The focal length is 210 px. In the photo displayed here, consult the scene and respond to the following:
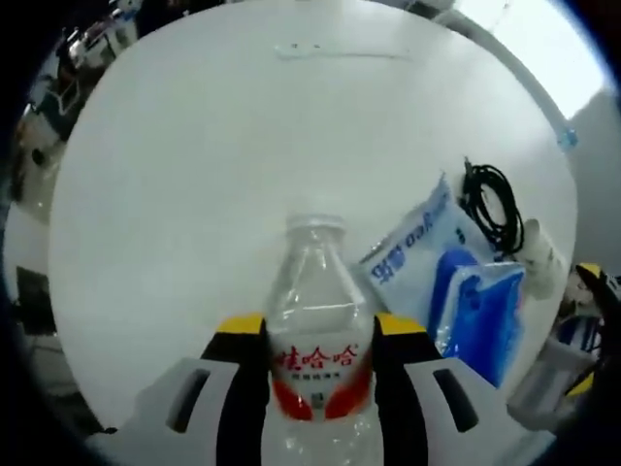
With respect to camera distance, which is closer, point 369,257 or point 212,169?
point 369,257

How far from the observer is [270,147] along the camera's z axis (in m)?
0.16

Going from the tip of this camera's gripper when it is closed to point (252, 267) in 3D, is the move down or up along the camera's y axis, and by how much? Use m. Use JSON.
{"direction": "up", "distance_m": 0.024}

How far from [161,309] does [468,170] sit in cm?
29.3

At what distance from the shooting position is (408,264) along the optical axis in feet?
0.43

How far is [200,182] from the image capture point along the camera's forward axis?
0.465ft

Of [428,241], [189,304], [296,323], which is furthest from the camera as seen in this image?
[428,241]

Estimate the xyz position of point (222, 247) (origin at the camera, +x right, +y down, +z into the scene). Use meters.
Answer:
(-0.066, 0.013, 0.131)

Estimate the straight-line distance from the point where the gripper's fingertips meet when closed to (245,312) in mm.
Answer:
46

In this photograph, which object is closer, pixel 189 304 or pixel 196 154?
pixel 189 304

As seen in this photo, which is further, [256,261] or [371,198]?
[371,198]

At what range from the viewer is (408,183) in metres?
0.16

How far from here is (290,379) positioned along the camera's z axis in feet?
0.24

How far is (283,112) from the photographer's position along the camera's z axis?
0.555 ft

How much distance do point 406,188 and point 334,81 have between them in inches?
5.87

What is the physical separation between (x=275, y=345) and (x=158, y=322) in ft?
0.35

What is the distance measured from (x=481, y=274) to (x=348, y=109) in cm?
18.8

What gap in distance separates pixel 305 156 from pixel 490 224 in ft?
0.63

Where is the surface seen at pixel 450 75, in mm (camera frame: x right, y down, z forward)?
(264, -306, 260)

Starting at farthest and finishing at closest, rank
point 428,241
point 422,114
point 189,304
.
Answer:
point 422,114 → point 428,241 → point 189,304

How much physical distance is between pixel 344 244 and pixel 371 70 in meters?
0.24

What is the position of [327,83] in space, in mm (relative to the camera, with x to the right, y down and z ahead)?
(10, -160, 189)

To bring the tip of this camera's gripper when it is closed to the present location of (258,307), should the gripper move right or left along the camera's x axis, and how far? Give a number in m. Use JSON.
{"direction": "left", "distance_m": 0.037}

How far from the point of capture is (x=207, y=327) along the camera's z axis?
115mm

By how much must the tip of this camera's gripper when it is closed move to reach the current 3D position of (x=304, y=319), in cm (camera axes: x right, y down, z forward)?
(-0.4, -1.1, -4.2)

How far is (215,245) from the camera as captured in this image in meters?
0.13

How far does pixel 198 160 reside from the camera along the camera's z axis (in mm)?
146
